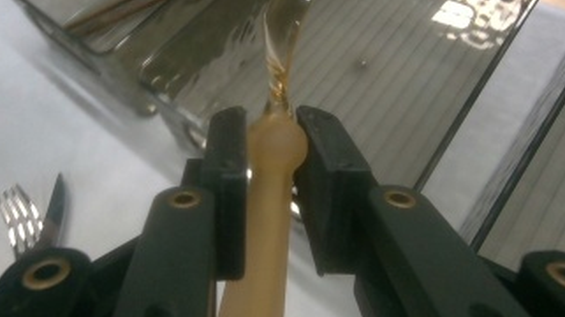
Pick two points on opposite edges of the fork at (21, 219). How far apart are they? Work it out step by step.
Physical size ≈ 2.2 cm
Opposite edges: (7, 224), (37, 214)
Size in pixels = √((37 − 7)² + (224 − 214)²) = 32 px
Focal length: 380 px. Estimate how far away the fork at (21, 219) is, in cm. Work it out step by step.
Depth = focal length × physical size ÷ size in pixels = 380 × 2.2 ÷ 32 = 26.1 cm
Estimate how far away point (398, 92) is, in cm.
26.7
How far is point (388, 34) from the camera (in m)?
0.297
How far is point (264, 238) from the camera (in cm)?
8.0
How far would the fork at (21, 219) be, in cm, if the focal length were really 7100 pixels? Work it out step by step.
Depth = focal length × physical size ÷ size in pixels = 7100 × 2.2 ÷ 32 = 488.1 cm
